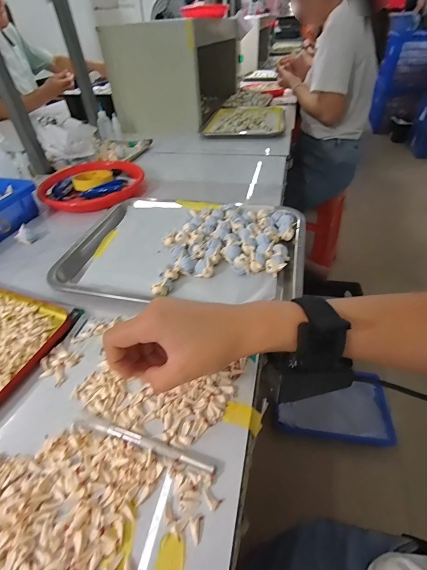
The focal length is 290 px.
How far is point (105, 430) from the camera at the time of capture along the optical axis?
0.268 m

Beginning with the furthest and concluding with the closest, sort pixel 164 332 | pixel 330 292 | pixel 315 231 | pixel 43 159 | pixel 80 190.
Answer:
pixel 315 231
pixel 330 292
pixel 43 159
pixel 80 190
pixel 164 332

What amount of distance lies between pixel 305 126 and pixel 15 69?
1.314 metres

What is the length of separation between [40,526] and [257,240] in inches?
15.39

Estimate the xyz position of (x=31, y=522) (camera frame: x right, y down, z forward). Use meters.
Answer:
(-0.138, 0.180, 0.222)

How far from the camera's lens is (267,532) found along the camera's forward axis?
79.2 cm

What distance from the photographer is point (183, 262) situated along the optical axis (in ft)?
1.360

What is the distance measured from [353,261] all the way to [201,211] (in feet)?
4.233

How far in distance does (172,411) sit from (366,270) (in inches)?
60.36

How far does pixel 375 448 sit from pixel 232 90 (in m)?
1.551

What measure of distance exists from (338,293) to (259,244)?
914 millimetres

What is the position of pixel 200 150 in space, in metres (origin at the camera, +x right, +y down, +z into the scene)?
(-0.038, -0.391, 0.849)

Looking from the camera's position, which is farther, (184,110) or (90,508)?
(184,110)

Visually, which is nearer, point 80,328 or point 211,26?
point 80,328

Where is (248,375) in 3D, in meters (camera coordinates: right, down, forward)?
(0.038, 0.096, 0.310)

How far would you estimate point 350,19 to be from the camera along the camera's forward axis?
0.847m

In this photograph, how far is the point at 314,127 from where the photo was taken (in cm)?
107.3

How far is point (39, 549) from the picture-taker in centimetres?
21.3

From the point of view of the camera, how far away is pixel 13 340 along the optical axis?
1.134 feet

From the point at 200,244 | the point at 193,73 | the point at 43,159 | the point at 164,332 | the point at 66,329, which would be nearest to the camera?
the point at 164,332

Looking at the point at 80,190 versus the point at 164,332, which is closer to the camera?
the point at 164,332

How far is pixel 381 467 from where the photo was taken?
0.885 metres

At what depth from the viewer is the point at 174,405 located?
284 mm
